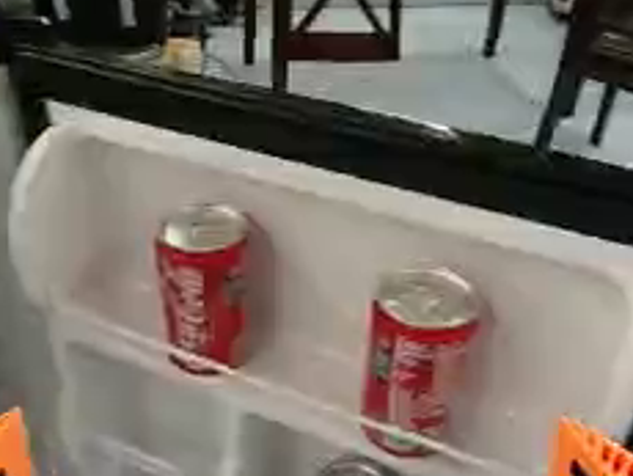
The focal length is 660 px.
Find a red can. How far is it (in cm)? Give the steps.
Position in the image: (427, 306)
Edge pixels: (393, 425), (439, 269)
Size in the image = sqrt((439 - 393)^2 + (425 - 269)^2) = 163 px
Physical size ≈ 9.0 cm
Distance = focal length * physical size / size in the image = 660 * 9.0 / 163 = 36.4 cm
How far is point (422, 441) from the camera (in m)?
0.365
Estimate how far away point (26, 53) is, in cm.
42.7
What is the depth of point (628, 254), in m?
0.307
